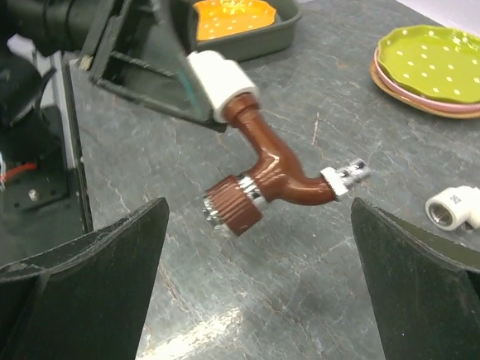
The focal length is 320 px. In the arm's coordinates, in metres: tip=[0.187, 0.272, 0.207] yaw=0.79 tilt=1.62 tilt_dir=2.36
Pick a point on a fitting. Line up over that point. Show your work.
Fitting: pixel (457, 206)
Where the gripper would land: (266, 332)
Gap right in the picture ≈ 0.196 m
Gap up in the picture ≈ 0.103 m
Picture right, in the arm's axes = (cos(yaw), sin(yaw)) = (cos(0.79), sin(0.79)) = (0.704, 0.710)
Picture up, in the arm's axes = (-sin(yaw), cos(yaw)) = (-0.710, 0.704)
Move = gap right × picture right + gap up × picture up = 0.196 × (0.704, 0.710) + 0.103 × (-0.710, 0.704) = (0.065, 0.212) m
Target = tip + move = (0.187, 0.272) + (0.065, 0.212) = (0.252, 0.484) m
Distance to move = √(0.065² + 0.212²) = 0.222 m
Lined up before moving (within 0.02 m)? 0.222 ≥ 0.02, so no
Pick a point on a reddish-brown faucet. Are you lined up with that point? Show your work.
Reddish-brown faucet: pixel (234, 202)
Where the gripper would land: (266, 332)
Gap right in the picture ≈ -0.016 m
Gap up in the picture ≈ 0.030 m
Picture right, in the arm's axes = (cos(yaw), sin(yaw)) = (cos(0.79), sin(0.79)) = (0.704, 0.710)
Picture up, in the arm's axes = (-sin(yaw), cos(yaw)) = (-0.710, 0.704)
Move = gap right × picture right + gap up × picture up = -0.016 × (0.704, 0.710) + 0.030 × (-0.710, 0.704) = (-0.033, 0.010) m
Target = tip + move = (0.187, 0.272) + (-0.033, 0.010) = (0.154, 0.282) m
Distance to move = √((-0.033)² + 0.010²) = 0.034 m
Lined up (within 0.02 m)? 0.034 ≥ 0.02, so no
